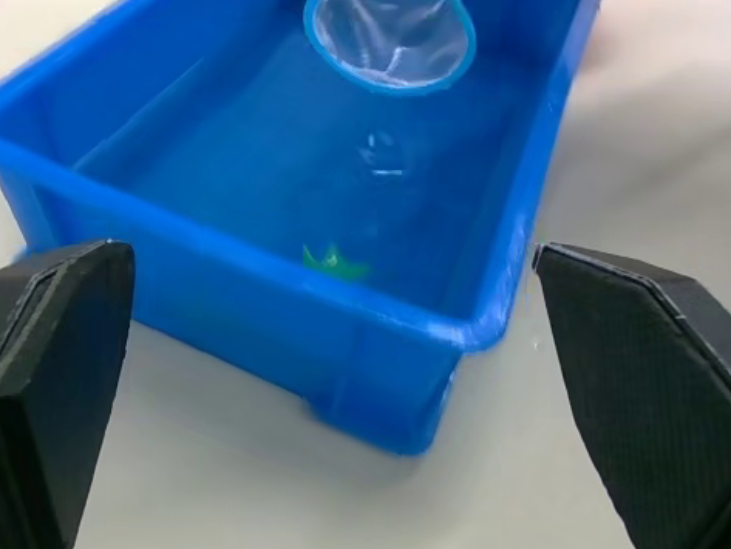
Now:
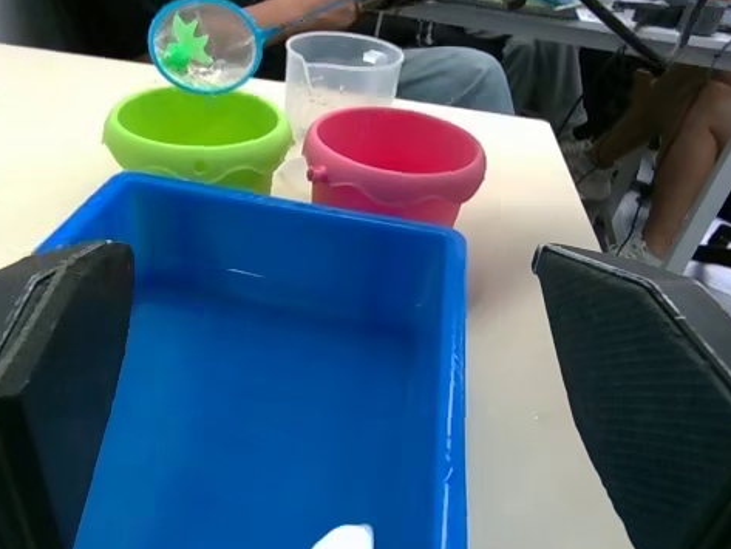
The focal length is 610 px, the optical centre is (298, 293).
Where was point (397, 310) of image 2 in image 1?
[534, 41]
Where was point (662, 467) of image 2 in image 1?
on the gripper
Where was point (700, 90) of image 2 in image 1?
out of view
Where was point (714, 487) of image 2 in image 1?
on the gripper
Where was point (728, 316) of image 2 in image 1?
on the gripper
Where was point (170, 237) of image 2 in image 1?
out of view
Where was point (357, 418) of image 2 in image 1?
[482, 124]
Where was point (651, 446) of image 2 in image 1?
on the gripper
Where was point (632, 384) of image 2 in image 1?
on the gripper
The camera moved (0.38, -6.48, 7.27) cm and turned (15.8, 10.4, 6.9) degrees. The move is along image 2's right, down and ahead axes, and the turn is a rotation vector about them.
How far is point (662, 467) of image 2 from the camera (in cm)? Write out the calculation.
In image 1: it moves with the camera, so can't triangulate
Estimated depth ≈ 6.8 cm
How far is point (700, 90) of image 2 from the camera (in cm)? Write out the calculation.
In image 1: out of view, so can't triangulate
Estimated depth ≈ 128.7 cm
